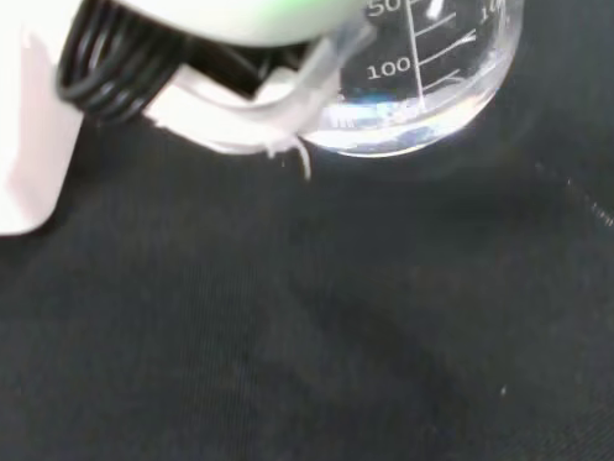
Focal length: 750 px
Input: Depth to point (563, 48), please.
Output: 18.4 cm
Input: In this picture, how far from the camera is point (20, 399)?
Output: 14.6 cm
Input: What is the distance between the camera and point (183, 150)?
Output: 17.8 cm
